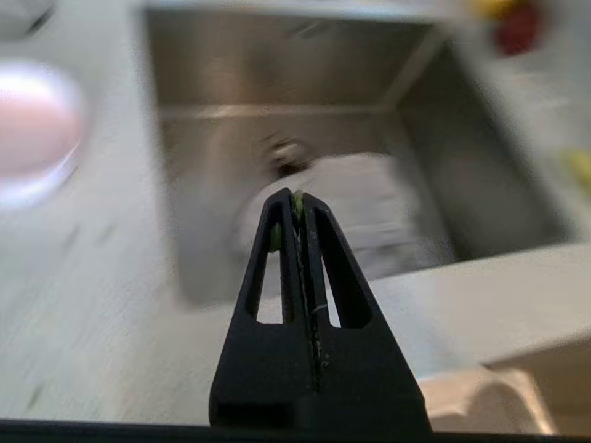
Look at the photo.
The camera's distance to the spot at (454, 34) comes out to 656 mm.
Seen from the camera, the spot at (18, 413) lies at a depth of 276 mm.
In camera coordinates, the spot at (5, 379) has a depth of 284 mm.
